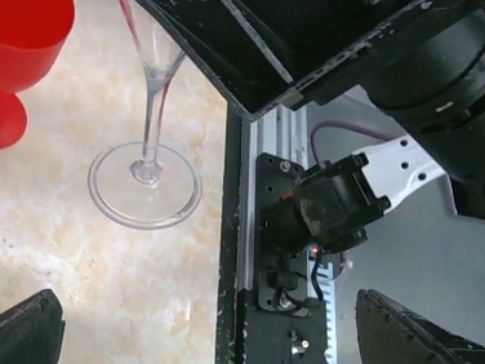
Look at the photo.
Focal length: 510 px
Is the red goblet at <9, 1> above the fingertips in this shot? Yes
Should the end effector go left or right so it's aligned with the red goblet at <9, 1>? Left
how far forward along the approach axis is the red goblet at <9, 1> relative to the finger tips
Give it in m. 0.291 meters
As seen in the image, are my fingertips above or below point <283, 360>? Above
